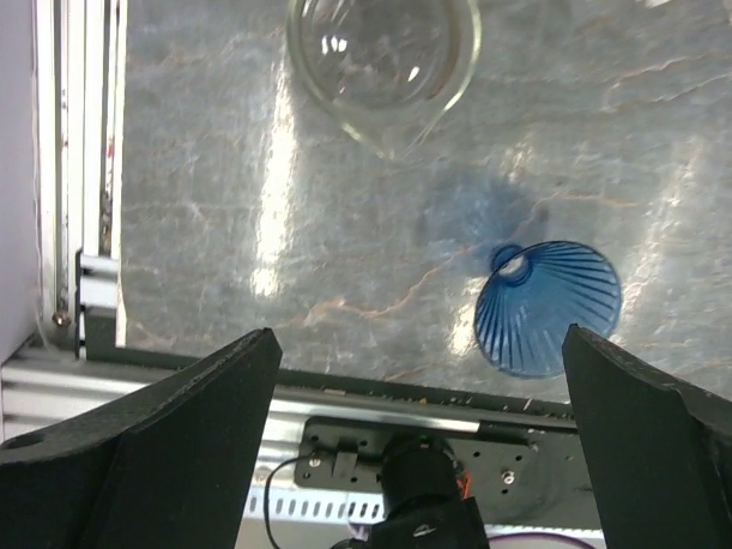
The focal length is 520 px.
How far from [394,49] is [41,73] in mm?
232

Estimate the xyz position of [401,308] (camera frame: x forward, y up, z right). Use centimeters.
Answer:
(39.3, -2.6, 2.8)

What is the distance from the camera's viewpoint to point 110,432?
80 mm

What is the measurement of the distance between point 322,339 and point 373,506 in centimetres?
18.1

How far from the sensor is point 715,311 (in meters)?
0.408

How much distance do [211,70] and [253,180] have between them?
0.229ft

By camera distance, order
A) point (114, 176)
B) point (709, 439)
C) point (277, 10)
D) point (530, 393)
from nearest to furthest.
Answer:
point (709, 439) → point (277, 10) → point (114, 176) → point (530, 393)

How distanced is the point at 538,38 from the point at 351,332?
243 mm

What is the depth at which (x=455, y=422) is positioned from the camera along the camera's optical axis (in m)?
0.437

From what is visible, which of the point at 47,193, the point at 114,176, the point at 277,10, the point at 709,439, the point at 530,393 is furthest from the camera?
the point at 530,393

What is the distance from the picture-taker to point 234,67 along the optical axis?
0.321m

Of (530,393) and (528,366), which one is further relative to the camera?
(530,393)

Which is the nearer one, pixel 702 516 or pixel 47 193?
pixel 702 516

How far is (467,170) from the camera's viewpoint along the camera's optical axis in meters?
0.351

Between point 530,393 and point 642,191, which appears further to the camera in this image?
point 530,393

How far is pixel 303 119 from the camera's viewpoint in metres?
0.334

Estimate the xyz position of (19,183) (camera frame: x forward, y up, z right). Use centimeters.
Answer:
(36.9, 6.0, -22.7)

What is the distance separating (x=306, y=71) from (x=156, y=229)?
144mm

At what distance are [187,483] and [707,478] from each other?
3.38 inches

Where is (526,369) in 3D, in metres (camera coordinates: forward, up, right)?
(0.324, -0.061, 0.104)

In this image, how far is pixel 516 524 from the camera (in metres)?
0.491

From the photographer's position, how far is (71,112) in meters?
0.364

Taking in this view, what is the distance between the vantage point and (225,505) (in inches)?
4.48
